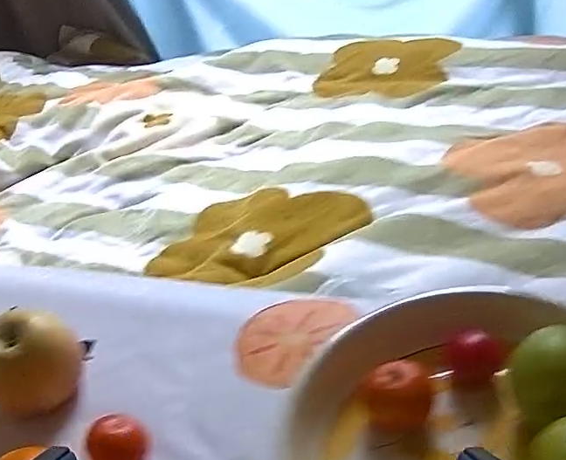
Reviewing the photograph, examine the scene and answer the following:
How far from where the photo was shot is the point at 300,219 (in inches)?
33.93

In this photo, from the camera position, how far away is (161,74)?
1467 mm

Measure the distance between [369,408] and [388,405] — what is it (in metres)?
0.01

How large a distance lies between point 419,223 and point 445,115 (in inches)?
12.60

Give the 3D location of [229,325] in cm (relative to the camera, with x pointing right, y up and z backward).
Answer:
(-3.6, -6.4, -43.9)

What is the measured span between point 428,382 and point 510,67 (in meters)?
0.94

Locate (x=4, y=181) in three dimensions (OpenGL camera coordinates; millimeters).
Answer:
(-540, 104, -1193)

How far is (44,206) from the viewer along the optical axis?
1.10 metres

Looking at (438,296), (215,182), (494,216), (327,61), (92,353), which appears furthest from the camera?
(327,61)

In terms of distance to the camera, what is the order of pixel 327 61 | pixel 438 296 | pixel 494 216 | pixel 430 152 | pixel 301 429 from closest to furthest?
pixel 301 429
pixel 438 296
pixel 494 216
pixel 430 152
pixel 327 61

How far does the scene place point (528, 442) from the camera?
305mm

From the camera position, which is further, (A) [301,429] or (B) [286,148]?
(B) [286,148]

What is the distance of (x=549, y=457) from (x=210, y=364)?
0.23 meters

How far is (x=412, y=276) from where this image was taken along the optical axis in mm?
718

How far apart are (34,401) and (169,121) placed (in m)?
0.90

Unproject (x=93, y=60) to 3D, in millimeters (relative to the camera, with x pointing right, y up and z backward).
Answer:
(-540, 498, -1785)

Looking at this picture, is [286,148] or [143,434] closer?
[143,434]

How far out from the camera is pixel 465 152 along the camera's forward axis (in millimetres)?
929

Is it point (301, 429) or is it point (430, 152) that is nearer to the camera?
point (301, 429)

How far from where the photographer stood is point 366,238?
2.574ft

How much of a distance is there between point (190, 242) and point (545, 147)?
0.53m

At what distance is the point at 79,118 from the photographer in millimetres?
1284

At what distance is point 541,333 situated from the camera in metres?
0.31
